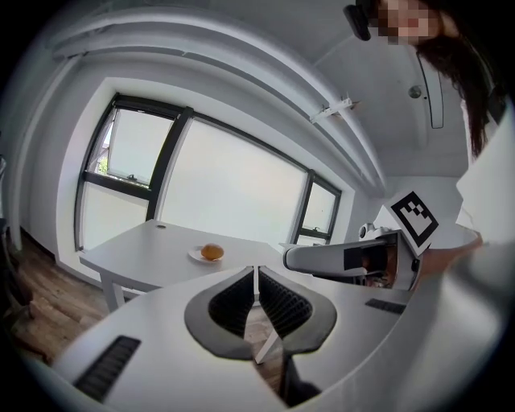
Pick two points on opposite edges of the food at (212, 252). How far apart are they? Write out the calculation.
Real size ≈ 9.0 cm
Edge pixels: (200, 252), (223, 252)
Apparent size = 223 − 200 = 23 px
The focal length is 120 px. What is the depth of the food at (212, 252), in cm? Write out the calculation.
Distance = focal length × real size / apparent size = 120 × 9.0 / 23 = 47.0 cm
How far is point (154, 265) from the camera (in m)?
0.287
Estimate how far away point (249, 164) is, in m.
1.261
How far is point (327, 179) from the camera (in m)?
1.713
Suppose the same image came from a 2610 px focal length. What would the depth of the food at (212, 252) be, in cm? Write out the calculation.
Distance = focal length × real size / apparent size = 2610 × 9.0 / 23 = 1021.3 cm
